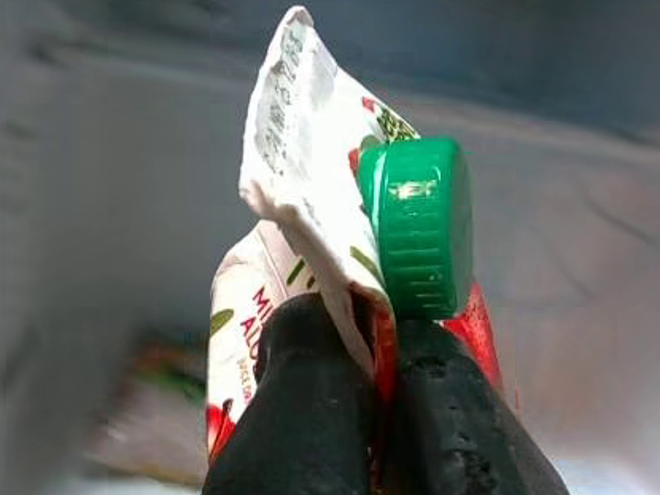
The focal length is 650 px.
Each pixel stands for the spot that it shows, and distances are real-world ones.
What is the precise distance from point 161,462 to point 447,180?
0.752ft

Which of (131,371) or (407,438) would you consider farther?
(131,371)

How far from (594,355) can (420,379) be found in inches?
14.71

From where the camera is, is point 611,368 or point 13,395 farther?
point 611,368

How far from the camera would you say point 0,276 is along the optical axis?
257 mm

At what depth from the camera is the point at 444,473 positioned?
0.198 feet

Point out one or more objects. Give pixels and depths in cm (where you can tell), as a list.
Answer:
- green screw cap [415, 226]: 8.4 cm
- soft pouch [307, 202]

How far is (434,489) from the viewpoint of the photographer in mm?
60

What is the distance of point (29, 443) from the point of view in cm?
28.5

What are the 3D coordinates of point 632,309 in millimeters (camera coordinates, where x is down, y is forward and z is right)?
(37, 381, 177)

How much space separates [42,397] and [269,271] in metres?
0.245

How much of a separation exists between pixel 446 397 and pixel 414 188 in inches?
1.16

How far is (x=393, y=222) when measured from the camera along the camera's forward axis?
8.4 centimetres

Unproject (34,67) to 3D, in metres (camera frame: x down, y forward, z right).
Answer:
(-0.073, 0.262, -0.121)

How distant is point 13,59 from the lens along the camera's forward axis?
0.794 ft

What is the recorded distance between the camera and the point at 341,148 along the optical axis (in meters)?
0.092

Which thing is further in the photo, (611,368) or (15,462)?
(611,368)

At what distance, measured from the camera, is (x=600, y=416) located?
15.42 inches
